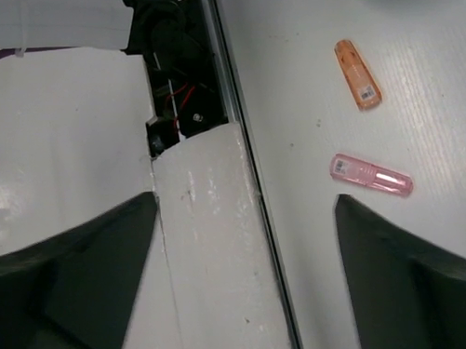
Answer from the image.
- How far would the fingers have to move in a straight line to touch the pink marker at x=348, y=168? [cm] Format: JSON
- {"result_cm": 26.3}
- What's the approach-axis offset to the orange marker at x=365, y=89 from the fingertips? [cm] Format: JSON
- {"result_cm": 22.7}
- does the gripper need to shift right to line up with the orange marker at x=365, y=89
Format: JSON
- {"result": true}
